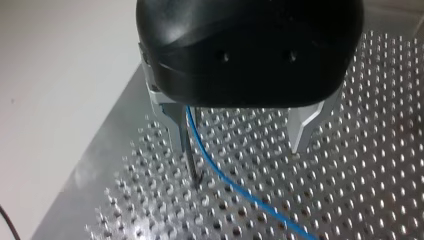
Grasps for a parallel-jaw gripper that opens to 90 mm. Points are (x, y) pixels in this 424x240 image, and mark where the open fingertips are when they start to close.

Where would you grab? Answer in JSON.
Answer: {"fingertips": [[188, 145], [200, 121]]}

